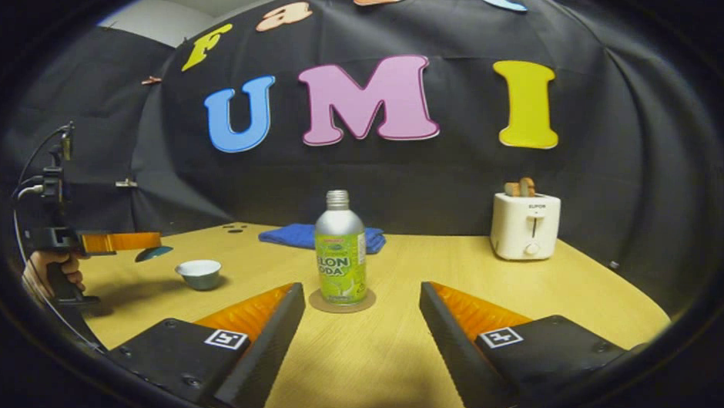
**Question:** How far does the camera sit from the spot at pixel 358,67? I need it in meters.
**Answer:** 0.660 m.

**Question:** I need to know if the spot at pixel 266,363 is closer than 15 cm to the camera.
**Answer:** Yep.

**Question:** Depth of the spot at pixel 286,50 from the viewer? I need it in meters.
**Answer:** 0.710 m.

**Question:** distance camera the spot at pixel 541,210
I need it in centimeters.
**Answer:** 40.8 cm.

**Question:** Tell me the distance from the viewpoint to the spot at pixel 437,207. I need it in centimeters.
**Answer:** 67.3 cm.

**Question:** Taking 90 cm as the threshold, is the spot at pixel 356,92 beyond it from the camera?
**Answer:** Nope.

